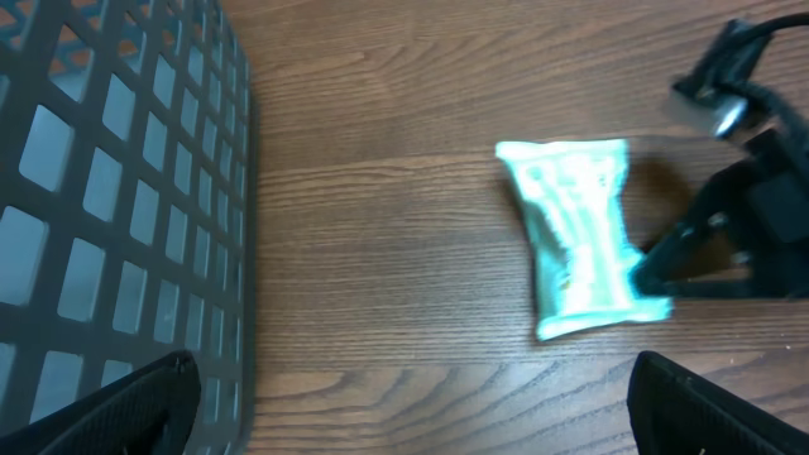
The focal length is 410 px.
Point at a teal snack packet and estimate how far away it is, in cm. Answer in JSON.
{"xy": [569, 175], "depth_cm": 26.4}
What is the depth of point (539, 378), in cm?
25.1
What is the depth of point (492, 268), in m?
0.282
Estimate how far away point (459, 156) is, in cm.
32.1
